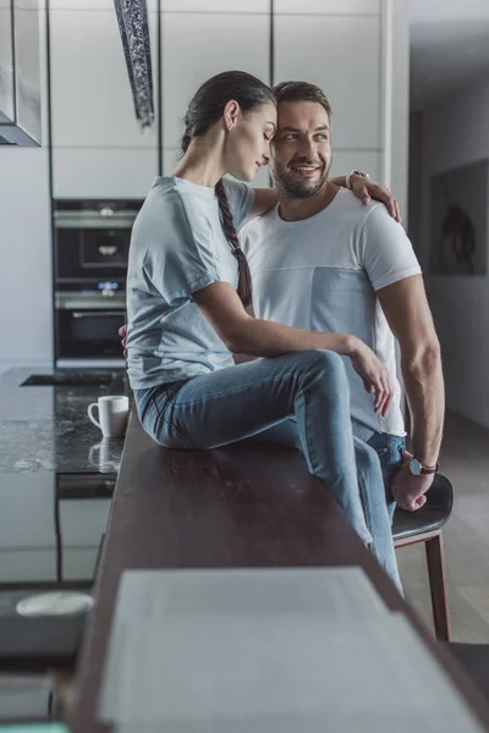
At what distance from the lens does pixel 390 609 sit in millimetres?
1024

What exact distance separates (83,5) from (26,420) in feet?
9.83

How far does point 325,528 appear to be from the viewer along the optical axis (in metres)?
1.34

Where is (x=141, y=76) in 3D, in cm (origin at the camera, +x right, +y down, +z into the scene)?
(-34, -96, 322)

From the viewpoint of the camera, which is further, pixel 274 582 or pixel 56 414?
pixel 56 414

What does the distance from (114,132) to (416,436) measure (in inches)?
131

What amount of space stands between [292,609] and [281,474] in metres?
0.65

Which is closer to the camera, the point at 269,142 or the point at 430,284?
the point at 269,142

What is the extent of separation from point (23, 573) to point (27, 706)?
1.28ft

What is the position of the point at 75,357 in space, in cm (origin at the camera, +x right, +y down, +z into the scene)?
(-89, -5, 513)

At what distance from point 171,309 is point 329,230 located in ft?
1.73

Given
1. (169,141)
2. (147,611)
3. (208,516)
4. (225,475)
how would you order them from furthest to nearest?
(169,141)
(225,475)
(208,516)
(147,611)

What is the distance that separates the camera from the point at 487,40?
6453 mm

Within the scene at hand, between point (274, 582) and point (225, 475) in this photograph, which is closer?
point (274, 582)

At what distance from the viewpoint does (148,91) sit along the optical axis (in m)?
3.62

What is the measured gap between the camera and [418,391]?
218 centimetres

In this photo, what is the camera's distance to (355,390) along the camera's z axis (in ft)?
7.17

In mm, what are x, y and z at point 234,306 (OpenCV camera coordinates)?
(-18, -106, 1706)

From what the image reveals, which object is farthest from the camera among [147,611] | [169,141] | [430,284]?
[430,284]

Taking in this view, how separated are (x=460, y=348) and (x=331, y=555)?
702cm

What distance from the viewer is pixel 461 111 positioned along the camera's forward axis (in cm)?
787

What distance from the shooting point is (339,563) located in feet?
3.89

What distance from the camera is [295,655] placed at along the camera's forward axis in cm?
92
